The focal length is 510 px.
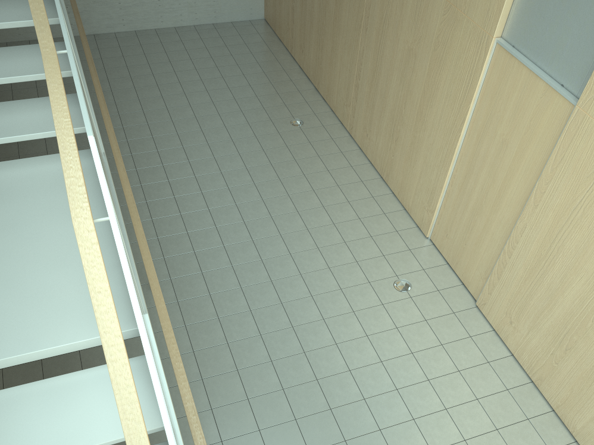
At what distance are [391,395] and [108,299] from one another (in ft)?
9.83

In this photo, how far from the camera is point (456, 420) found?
13.3ft

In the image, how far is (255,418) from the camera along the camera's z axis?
399 cm

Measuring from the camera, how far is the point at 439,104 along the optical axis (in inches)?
213

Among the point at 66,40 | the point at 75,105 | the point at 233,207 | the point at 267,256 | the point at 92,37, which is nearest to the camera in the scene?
the point at 66,40

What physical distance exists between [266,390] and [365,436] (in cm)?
95

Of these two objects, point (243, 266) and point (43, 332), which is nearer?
point (43, 332)

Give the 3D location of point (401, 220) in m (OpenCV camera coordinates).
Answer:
(1.21, -0.01, 6.13)

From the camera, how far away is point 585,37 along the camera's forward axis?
12.7 feet

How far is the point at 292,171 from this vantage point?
6751 mm

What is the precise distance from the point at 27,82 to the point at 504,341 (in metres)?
7.30

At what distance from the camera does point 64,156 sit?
98.2 inches

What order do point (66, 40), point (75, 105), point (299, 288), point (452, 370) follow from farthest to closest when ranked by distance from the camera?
1. point (299, 288)
2. point (452, 370)
3. point (75, 105)
4. point (66, 40)

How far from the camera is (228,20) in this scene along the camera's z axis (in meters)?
9.95

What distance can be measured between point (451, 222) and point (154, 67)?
17.5 feet

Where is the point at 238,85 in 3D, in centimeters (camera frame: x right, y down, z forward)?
(-85, -191, 833)

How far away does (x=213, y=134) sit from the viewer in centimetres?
730

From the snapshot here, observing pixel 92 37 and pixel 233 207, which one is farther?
pixel 92 37

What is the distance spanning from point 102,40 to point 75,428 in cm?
799

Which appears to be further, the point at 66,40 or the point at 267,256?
the point at 267,256

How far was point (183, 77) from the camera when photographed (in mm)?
8416

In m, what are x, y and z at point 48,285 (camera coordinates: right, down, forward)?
(-1.42, 0.35, 2.93)

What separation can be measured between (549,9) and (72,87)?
6274 millimetres
